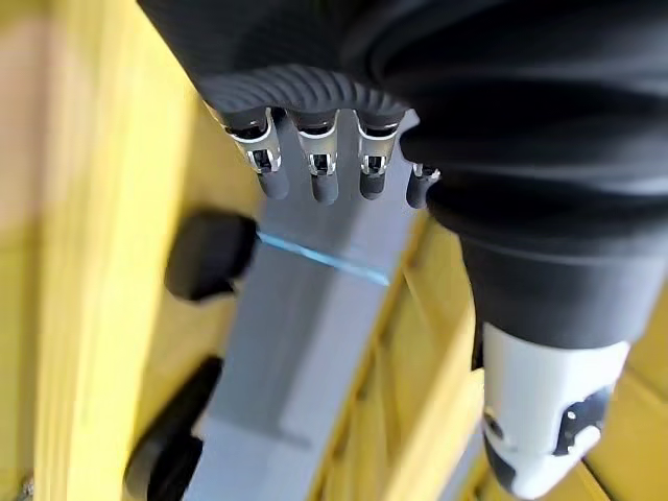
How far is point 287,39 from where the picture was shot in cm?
6.8

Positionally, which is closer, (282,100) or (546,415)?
(546,415)

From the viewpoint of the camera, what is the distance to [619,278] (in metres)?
0.05

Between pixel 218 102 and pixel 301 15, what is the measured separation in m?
0.04

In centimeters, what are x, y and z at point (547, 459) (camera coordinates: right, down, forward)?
(4.3, 4.0, 6.9)

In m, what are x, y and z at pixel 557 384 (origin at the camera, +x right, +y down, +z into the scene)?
(0.041, 0.022, 0.063)

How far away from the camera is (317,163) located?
173 mm

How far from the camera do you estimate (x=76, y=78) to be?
203 millimetres

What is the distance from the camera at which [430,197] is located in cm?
7.1

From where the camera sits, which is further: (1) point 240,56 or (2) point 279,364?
(2) point 279,364

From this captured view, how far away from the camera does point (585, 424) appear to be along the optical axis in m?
0.06

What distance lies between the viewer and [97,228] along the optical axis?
23.5 cm

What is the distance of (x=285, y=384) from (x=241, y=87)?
1.06 m

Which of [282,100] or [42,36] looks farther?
[42,36]

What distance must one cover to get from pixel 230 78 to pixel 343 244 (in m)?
0.83

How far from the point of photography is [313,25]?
2.53 inches

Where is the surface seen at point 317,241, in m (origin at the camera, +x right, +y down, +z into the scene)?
(-0.066, -0.077, 0.910)

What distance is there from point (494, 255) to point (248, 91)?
2.94 inches

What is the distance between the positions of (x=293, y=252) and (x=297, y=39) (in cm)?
85.6

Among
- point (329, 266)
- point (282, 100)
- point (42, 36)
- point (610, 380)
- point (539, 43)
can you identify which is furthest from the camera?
point (329, 266)

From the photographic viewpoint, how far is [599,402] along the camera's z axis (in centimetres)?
6.3

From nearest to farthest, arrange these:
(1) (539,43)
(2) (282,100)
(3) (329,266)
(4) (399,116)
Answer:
(1) (539,43) → (2) (282,100) → (4) (399,116) → (3) (329,266)

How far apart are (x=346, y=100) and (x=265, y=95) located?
0.02m
